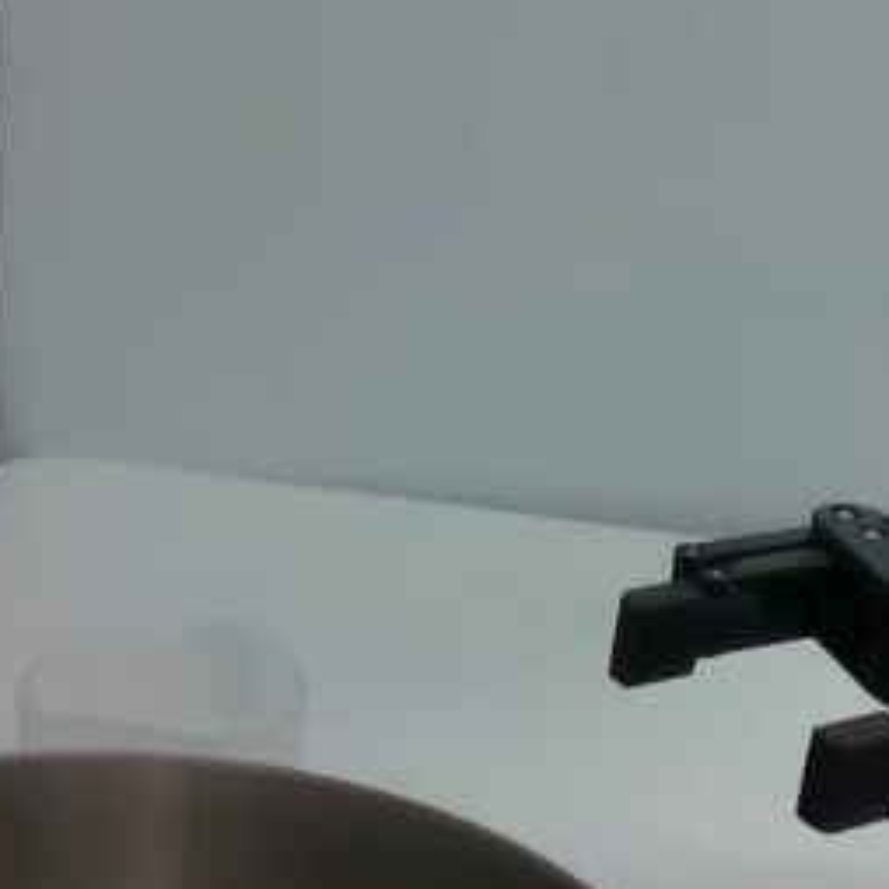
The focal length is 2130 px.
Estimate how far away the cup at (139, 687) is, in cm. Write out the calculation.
Actual size ≈ 6.9 cm
Endpoints: (19, 681), (306, 697)
Size in pixels = √((306 - 19)² + (697 - 681)²) = 287 px
Depth = focal length × actual size / size in pixels = 2130 × 6.9 / 287 = 51.2 cm
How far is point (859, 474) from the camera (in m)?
0.86
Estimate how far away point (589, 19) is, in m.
0.84
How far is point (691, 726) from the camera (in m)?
0.69
